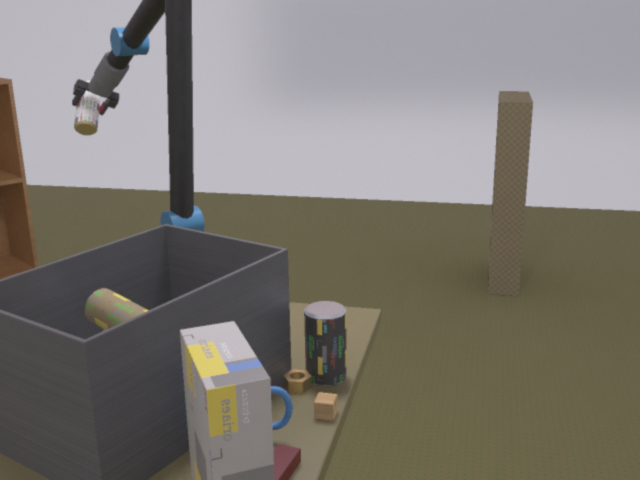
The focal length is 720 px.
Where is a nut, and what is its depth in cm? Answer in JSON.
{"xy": [297, 381], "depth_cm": 110.4}
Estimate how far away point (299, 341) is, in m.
1.284
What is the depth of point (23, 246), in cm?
238.0
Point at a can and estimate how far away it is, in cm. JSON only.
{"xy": [326, 343], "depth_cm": 110.0}
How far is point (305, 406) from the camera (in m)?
1.073
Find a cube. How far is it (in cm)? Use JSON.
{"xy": [325, 406], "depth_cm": 102.8}
